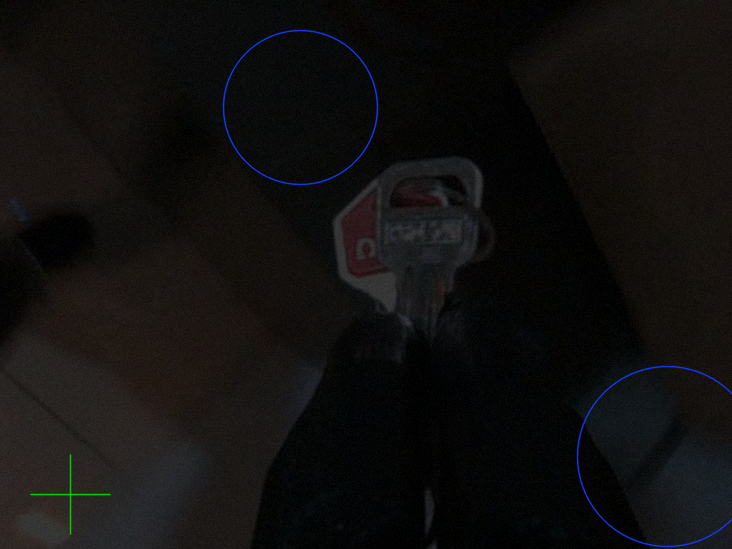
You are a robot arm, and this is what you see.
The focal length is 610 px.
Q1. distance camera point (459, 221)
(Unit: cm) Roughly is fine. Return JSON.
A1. {"result_cm": 11}

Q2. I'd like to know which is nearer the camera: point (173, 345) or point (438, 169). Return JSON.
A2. {"result": "point (438, 169)"}

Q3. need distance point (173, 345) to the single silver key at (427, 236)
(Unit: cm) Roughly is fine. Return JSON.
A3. {"result_cm": 63}

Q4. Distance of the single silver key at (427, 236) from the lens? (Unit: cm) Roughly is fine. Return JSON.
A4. {"result_cm": 11}

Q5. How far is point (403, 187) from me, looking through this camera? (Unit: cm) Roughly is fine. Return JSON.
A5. {"result_cm": 11}

